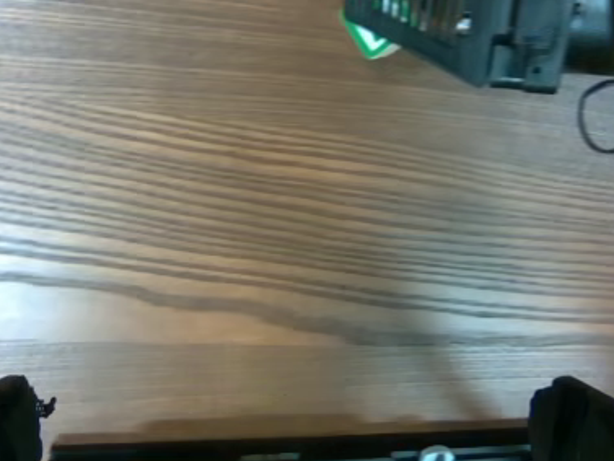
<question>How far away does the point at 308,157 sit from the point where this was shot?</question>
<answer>32.2 cm</answer>
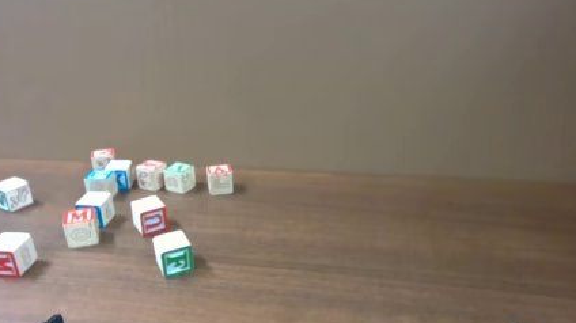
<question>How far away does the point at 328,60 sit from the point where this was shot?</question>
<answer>57.5 cm</answer>
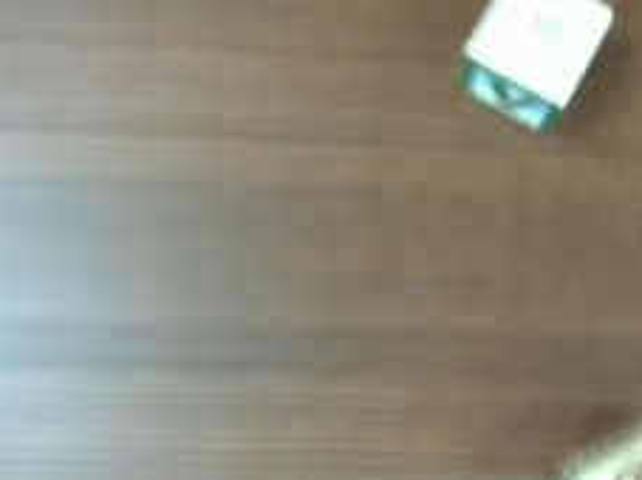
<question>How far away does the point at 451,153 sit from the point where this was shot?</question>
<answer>26.8 cm</answer>
